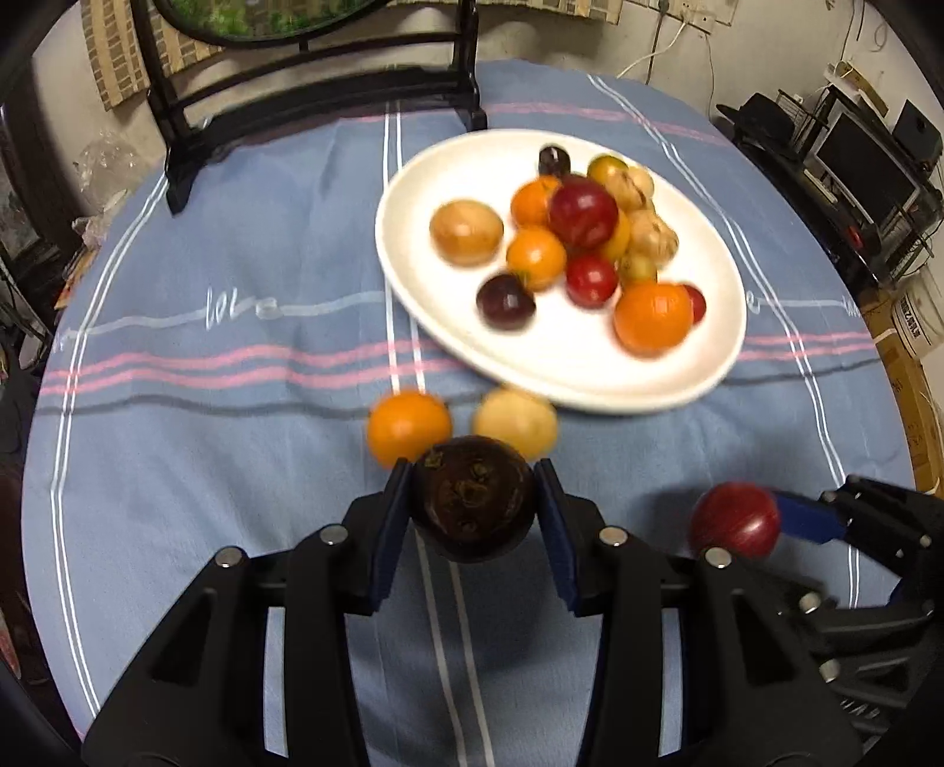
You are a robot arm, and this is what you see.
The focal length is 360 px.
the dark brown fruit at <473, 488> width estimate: 3.7 centimetres
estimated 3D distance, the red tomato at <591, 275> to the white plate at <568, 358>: 4.9 centimetres
